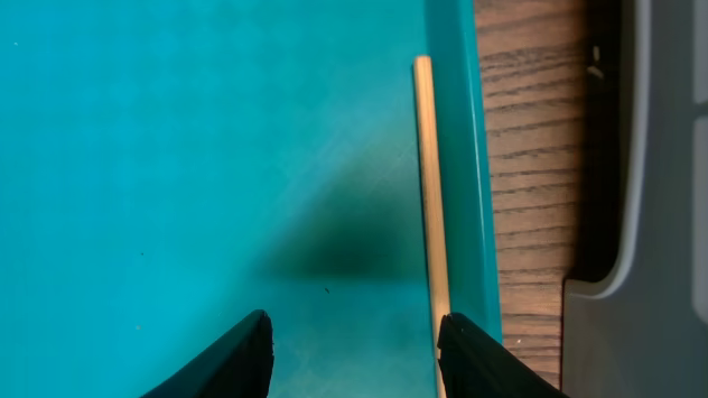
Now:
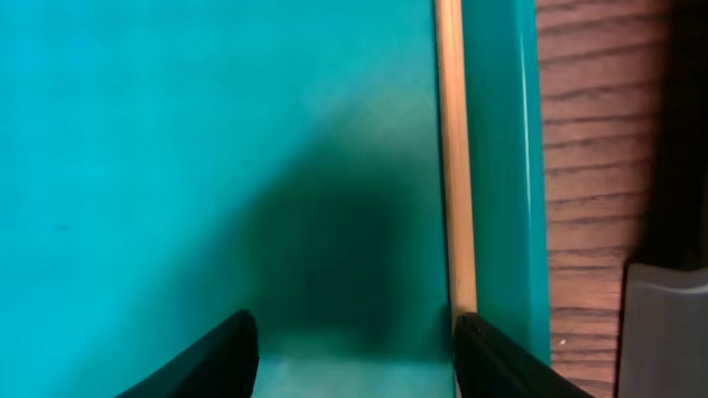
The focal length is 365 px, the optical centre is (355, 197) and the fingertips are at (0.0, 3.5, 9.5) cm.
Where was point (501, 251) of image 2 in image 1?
[465, 269]
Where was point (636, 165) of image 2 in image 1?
[569, 206]
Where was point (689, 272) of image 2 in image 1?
[597, 283]
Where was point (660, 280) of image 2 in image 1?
[582, 290]
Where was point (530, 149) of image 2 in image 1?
[482, 191]
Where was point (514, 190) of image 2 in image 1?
[473, 224]
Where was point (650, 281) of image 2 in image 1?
[577, 292]
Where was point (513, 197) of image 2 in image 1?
[472, 230]
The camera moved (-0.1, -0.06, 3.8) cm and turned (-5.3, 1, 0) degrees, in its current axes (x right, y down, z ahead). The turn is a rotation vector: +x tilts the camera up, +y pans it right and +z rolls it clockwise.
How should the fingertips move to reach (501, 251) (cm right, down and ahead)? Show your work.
Same point in image 1: (465, 269)
Lens distortion: small
Corrected for the turn = (465, 269) rotated by (5.3, -1, 0) degrees = (457, 234)
Disparity in x = 457 - 501 = -44 px
Pixels from centre = 457 - 355 = 102 px
Depth = (focal length * move right - pixels from centre * move ahead) / disparity = (365 * (-0.1) - 102 * 3.8) / (-44) = (-36.5 - 387.6) / (-44) = -424.1 / (-44) = 9.6 cm
Right of the camera = (x - centre x) * depth / focal length = (501 - 355) * 9.6 / 365 = 3.8 cm
Down from the camera = (y - centre y) * depth / focal length = (251 - 197) * 9.6 / 365 = 1.4 cm
From the fingertips = (right, down, depth) - fingertips = (3.8, 1.4, 9.6) - (0.0, 3.5, 9.5) = (3.8, -2.1, 0.1) cm
Between the fingers? no
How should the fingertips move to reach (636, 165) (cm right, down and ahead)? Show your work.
Same point in image 1: (569, 206)
Lens distortion: small
Corrected for the turn = (569, 206) rotated by (5.3, -1, 0) degrees = (561, 172)
Disparity in x = 561 - 636 = -75 px
Pixels from centre = 561 - 355 = 206 px
Depth = (focal length * move right - pixels from centre * move ahead) / disparity = (365 * (-0.1) - 206 * 3.8) / (-75) = (-36.5 - 782.8) / (-75) = -819.3 / (-75) = 10.9 cm
Right of the camera = (x - centre x) * depth / focal length = (636 - 355) * 10.9 / 365 = 8.4 cm
Down from the camera = (y - centre y) * depth / focal length = (165 - 197) * 10.9 / 365 = -1.0 cm
From the fingertips = (right, down, depth) - fingertips = (8.4, -1.0, 10.9) - (0.0, 3.5, 9.5) = (8.4, -4.5, 1.4) cm
Between the fingers? no
